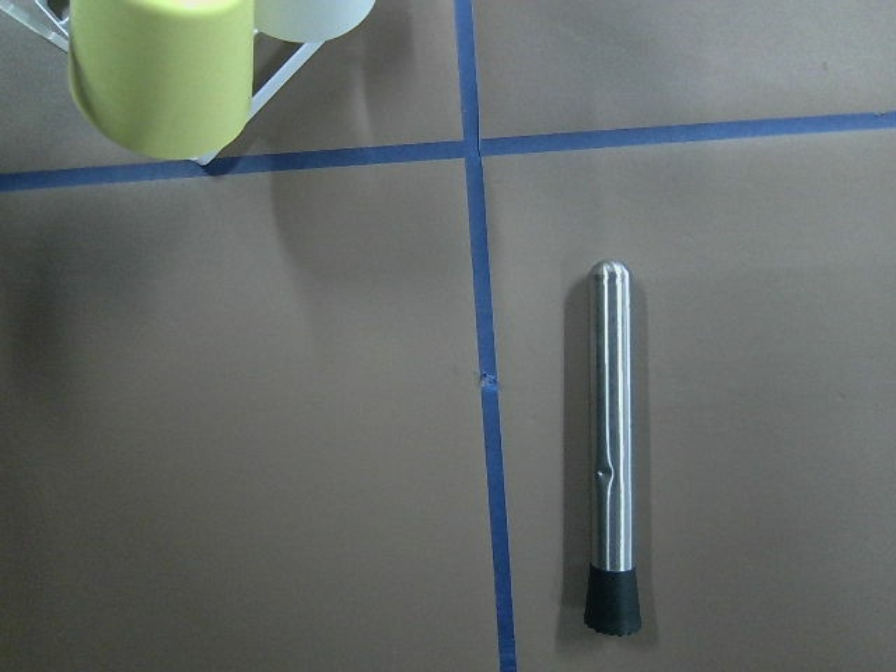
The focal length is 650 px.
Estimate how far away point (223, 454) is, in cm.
37.9
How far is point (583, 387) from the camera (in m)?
0.38
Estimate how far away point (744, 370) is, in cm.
38.0
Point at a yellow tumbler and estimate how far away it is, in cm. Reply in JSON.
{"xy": [160, 69], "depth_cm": 24.0}
